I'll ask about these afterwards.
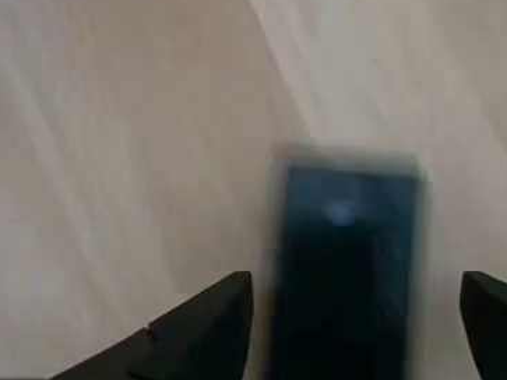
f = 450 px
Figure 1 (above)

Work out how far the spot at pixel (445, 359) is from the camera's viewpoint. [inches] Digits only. 4.3
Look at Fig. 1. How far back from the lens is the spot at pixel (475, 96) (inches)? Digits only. 4.7
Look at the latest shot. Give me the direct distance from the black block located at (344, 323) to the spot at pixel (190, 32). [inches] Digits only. 3.5
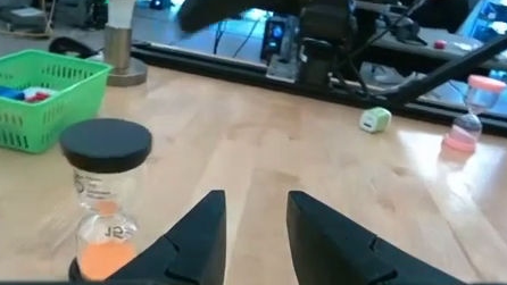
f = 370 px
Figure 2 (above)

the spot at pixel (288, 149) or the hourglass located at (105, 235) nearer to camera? hourglass located at (105, 235)
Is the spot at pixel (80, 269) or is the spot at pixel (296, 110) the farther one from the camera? spot at pixel (296, 110)
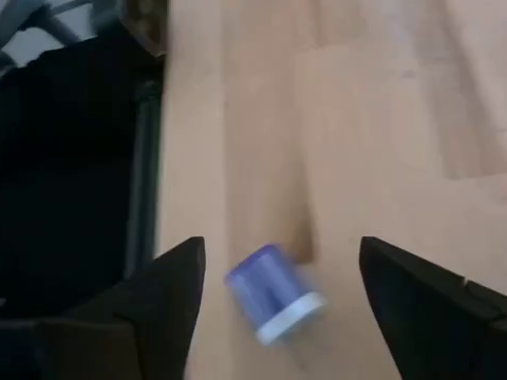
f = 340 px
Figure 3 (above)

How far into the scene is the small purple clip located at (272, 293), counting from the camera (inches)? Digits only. 5.9
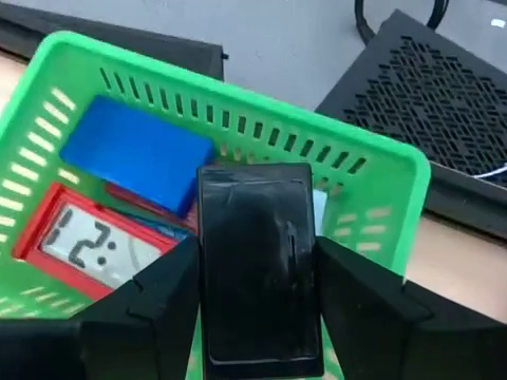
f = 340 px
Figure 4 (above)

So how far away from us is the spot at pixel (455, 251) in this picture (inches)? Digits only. 6.9
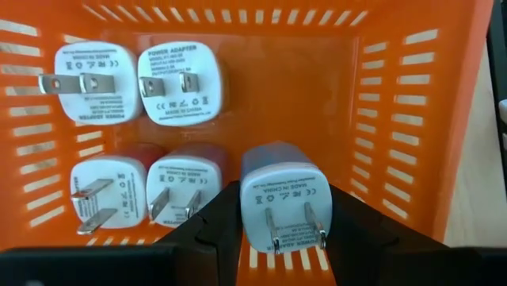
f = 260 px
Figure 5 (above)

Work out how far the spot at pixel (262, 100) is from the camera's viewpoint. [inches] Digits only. 5.2
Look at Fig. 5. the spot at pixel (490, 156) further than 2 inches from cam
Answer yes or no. yes
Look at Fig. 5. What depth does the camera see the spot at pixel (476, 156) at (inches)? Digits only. 5.2
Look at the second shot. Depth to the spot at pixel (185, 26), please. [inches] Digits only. 6.0
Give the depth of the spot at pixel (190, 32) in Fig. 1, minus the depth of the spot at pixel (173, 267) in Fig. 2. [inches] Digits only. 2.8
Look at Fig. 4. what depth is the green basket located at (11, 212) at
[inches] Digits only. 5.1
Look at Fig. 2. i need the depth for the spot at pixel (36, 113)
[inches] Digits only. 11.9
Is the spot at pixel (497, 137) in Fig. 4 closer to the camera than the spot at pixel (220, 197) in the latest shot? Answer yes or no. no
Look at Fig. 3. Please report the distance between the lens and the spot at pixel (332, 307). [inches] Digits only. 6.5
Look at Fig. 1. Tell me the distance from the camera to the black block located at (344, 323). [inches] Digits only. 4.5
